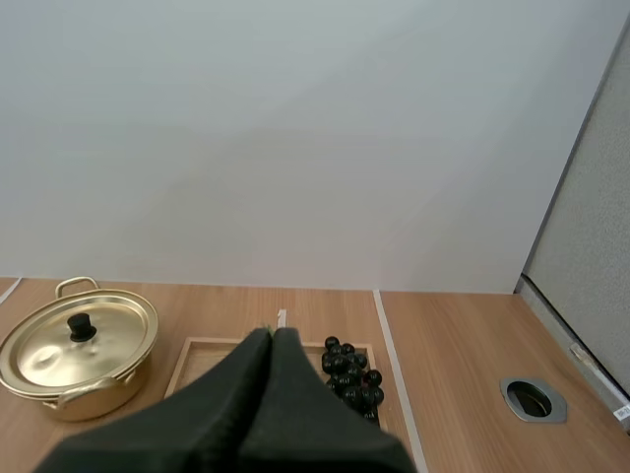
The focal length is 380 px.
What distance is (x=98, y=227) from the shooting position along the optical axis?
60.5 cm

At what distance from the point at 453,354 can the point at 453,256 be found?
0.17m

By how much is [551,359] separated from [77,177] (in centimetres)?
75.8

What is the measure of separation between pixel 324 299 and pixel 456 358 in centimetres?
22.9

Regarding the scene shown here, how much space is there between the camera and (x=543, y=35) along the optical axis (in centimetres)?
48.2

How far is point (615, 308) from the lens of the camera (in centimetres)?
51.0

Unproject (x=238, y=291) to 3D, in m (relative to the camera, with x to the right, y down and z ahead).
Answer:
(-0.137, 0.089, 0.663)

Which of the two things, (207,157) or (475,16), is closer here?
(475,16)

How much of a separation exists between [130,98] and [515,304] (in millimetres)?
695

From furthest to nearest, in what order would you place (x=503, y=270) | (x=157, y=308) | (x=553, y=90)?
1. (x=503, y=270)
2. (x=157, y=308)
3. (x=553, y=90)

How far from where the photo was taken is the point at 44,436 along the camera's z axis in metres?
0.42

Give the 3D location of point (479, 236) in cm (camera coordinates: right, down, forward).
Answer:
(27.4, -0.7, 64.0)

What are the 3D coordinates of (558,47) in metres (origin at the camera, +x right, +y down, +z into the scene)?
(0.313, -0.250, 0.490)

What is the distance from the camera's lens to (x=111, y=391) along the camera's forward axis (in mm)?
419

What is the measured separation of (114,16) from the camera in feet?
1.48

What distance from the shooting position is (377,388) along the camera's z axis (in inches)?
17.90

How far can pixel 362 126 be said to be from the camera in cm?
53.2

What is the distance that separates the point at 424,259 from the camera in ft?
2.17

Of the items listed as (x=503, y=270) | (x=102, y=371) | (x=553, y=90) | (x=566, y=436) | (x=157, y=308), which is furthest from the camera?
(x=503, y=270)

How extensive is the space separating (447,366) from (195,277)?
0.43 m

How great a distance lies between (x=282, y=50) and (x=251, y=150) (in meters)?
0.14

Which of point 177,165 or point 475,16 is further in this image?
point 177,165

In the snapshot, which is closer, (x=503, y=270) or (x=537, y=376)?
(x=537, y=376)
